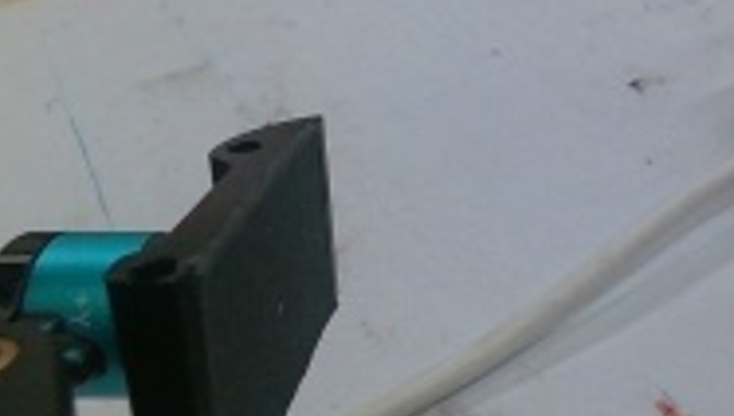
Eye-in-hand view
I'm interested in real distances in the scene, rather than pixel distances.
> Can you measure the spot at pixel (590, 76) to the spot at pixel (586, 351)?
12.4 centimetres
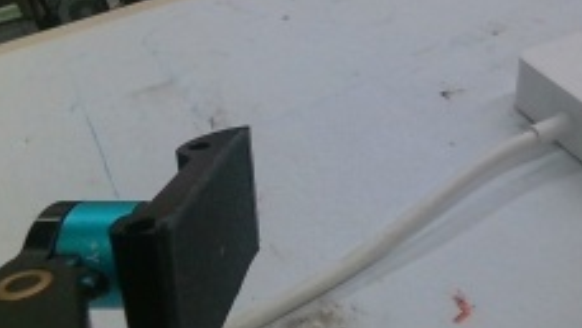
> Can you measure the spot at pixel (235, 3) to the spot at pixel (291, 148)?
19.7 centimetres
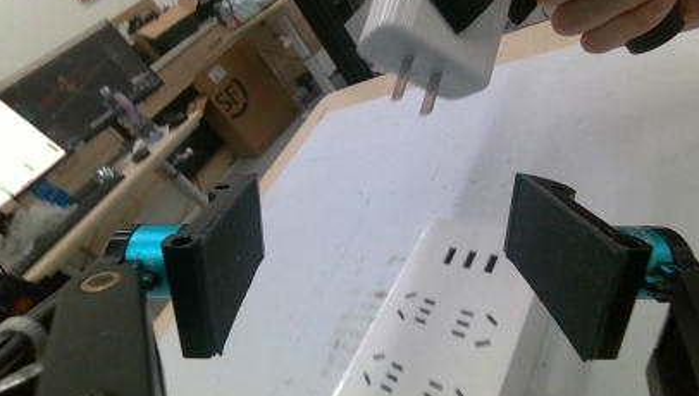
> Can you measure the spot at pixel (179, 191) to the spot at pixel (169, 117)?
92.9 centimetres
